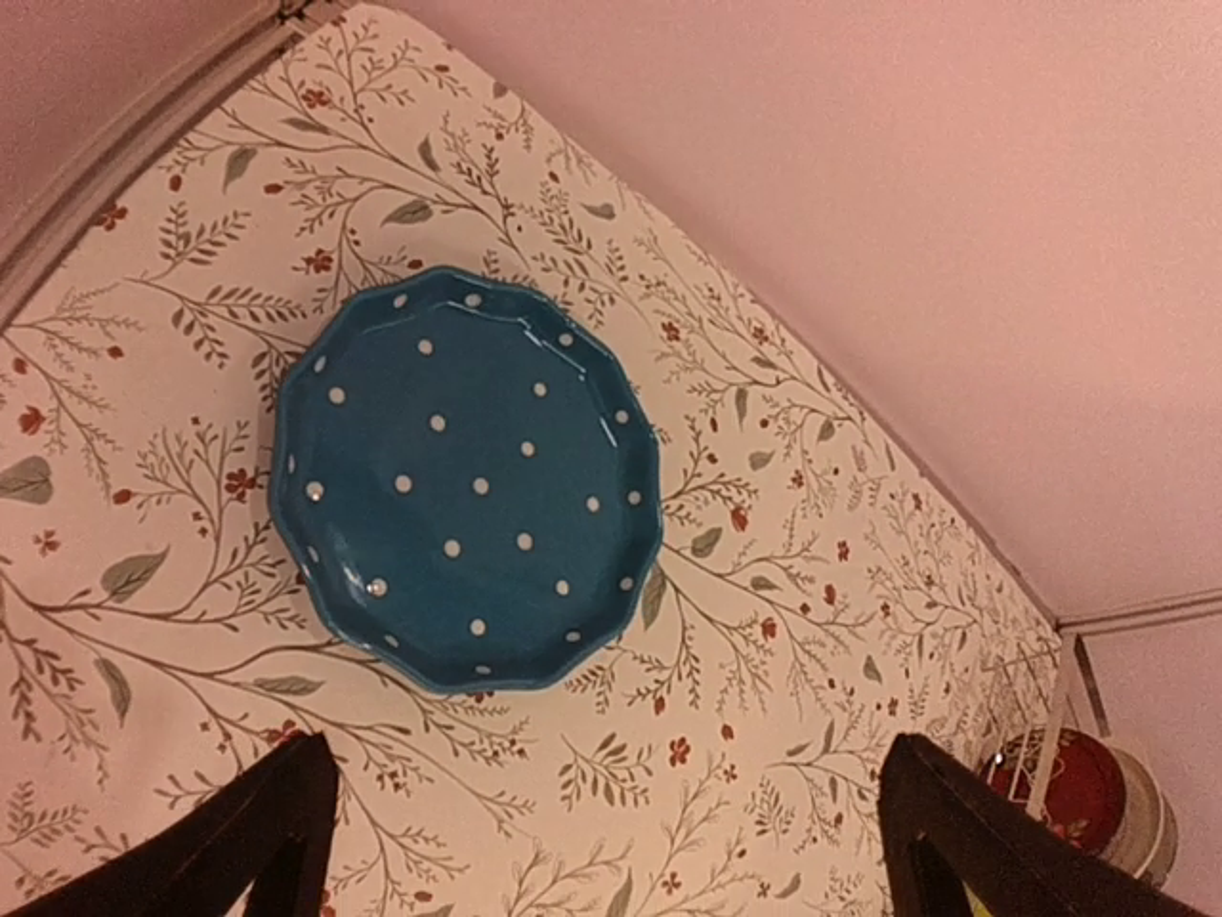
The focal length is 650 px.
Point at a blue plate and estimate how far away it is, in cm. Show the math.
Position in the image: (464, 501)
Edge pixels: (373, 291), (561, 678)
Apparent size = √((561 - 373)² + (678 - 291)²) = 430 px
Physical size ≈ 19.2 cm
Distance from the camera = focal length · physical size / apparent size = 650 · 19.2 / 430 = 29.0 cm
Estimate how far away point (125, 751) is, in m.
0.184
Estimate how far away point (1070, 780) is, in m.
0.460
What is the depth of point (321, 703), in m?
0.237
